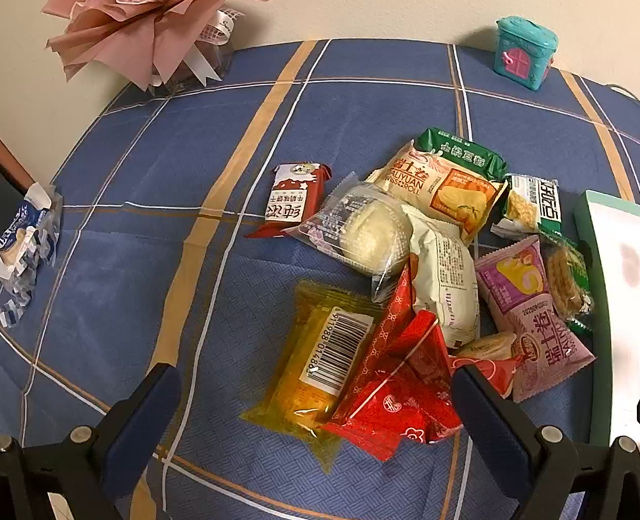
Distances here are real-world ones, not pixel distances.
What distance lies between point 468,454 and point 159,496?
219mm

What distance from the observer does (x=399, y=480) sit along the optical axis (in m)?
0.157

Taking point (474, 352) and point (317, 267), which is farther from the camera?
point (317, 267)

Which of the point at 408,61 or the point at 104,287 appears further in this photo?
the point at 408,61

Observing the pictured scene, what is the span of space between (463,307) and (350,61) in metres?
0.368

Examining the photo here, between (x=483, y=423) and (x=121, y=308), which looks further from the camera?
(x=121, y=308)

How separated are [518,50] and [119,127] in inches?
23.54

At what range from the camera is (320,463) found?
15.7 centimetres

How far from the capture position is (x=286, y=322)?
0.218 metres

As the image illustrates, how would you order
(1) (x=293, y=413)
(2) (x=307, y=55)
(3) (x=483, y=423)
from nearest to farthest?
(3) (x=483, y=423)
(1) (x=293, y=413)
(2) (x=307, y=55)

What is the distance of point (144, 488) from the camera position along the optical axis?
168mm

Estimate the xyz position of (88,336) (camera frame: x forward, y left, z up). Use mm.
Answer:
(240, 221, -70)

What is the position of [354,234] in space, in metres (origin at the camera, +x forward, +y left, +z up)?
(0.204, -0.022, 0.017)

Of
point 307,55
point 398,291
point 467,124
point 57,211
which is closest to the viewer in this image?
point 398,291

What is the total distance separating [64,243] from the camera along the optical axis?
311 millimetres

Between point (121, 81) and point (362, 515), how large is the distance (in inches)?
30.86

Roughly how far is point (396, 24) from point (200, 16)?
290 mm

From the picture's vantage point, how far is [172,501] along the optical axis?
163mm

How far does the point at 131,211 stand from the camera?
0.306 metres

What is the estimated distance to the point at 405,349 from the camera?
0.420 ft

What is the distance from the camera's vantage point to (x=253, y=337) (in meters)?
0.217

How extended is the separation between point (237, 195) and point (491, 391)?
26.1 centimetres

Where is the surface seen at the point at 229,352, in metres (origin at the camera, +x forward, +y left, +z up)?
(0.214, 0.064, -0.066)
